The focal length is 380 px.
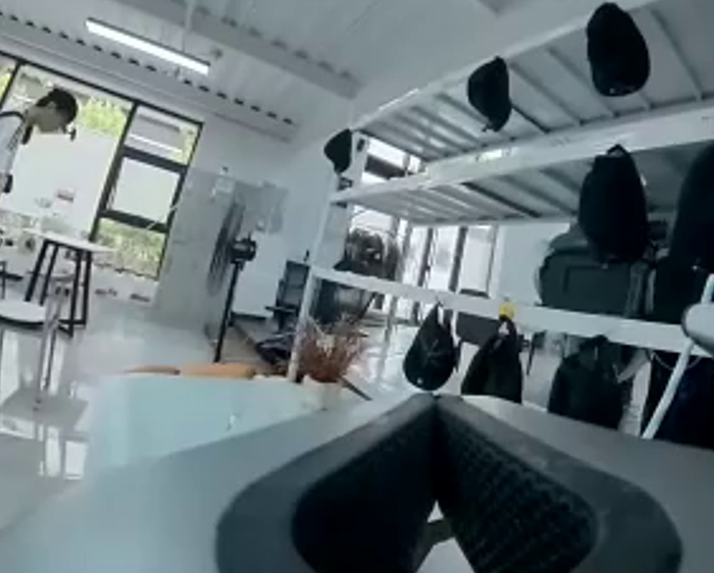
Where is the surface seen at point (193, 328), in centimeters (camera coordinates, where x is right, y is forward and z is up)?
(-184.8, 434.5, -50.2)

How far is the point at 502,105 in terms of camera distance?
102.2 centimetres

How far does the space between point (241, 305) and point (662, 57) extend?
4834 millimetres

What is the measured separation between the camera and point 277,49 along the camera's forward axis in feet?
10.265

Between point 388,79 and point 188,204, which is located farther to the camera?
point 188,204

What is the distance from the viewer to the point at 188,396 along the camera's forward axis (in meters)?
0.944

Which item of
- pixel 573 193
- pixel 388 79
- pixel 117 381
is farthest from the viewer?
pixel 388 79

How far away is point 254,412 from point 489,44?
2282 millimetres

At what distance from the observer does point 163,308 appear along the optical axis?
14.165 ft

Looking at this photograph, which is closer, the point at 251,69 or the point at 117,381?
the point at 117,381

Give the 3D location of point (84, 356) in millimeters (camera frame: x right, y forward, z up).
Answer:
(-2055, 2714, -580)

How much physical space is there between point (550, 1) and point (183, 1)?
2967 mm

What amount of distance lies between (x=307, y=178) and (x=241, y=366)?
3.501m

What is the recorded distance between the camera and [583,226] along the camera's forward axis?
71.2 cm

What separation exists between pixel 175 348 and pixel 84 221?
88.38 inches

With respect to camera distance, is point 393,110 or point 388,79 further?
point 388,79

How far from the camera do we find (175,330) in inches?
157.27

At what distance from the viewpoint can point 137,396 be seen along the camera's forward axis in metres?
0.867

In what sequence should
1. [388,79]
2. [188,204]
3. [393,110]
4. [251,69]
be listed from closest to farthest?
[393,110], [388,79], [251,69], [188,204]

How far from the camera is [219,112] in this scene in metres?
4.551

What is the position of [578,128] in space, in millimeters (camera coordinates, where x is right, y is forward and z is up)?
(982, 1422, 689)

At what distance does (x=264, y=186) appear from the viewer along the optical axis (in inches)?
187.76

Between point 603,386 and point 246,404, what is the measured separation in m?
0.821
